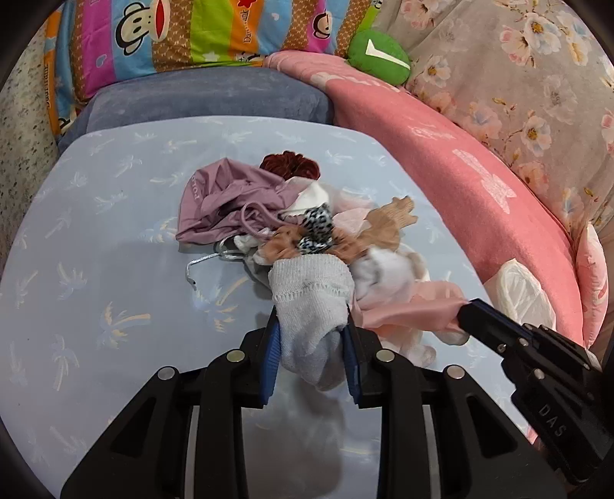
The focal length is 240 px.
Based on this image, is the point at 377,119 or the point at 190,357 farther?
the point at 377,119

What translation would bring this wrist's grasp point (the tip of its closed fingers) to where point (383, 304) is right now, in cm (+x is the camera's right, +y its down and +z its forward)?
(5.0, 0.2, 2.8)

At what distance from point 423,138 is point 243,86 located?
506mm

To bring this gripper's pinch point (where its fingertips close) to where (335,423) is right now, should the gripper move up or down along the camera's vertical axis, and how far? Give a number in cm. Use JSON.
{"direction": "down", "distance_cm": 9.4}

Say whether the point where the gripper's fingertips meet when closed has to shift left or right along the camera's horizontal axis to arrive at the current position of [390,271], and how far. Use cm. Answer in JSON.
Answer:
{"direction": "right", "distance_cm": 5.6}

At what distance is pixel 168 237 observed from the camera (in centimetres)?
19.5

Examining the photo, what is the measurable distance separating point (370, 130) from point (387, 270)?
21.35 inches

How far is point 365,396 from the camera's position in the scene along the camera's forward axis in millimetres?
63

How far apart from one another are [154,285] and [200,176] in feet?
0.369

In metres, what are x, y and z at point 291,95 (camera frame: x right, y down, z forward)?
(-0.061, -0.451, 0.571)

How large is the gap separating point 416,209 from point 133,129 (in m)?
0.504

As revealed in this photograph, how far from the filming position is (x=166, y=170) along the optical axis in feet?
0.805

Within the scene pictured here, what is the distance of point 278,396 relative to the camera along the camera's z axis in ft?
0.480

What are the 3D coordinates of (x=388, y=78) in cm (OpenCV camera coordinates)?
(38.7, -87.5, 91.3)

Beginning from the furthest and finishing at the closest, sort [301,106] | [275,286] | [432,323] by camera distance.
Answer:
[301,106] > [432,323] > [275,286]

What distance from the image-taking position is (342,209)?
9.33 inches

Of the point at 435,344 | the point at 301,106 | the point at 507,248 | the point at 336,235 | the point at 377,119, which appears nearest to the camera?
the point at 336,235

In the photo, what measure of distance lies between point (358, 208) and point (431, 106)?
1.143 meters

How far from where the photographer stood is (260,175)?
0.225 meters

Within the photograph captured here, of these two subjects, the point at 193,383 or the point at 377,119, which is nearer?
the point at 193,383

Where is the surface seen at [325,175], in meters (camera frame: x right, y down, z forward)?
(0.018, -0.105, 0.316)

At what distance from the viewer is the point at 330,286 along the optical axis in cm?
10.6

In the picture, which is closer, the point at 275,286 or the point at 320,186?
the point at 275,286

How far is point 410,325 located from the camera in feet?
0.461

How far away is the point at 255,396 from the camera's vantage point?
0.064 meters

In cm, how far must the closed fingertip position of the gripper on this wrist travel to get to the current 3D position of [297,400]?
7.6

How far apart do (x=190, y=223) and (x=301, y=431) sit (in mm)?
187
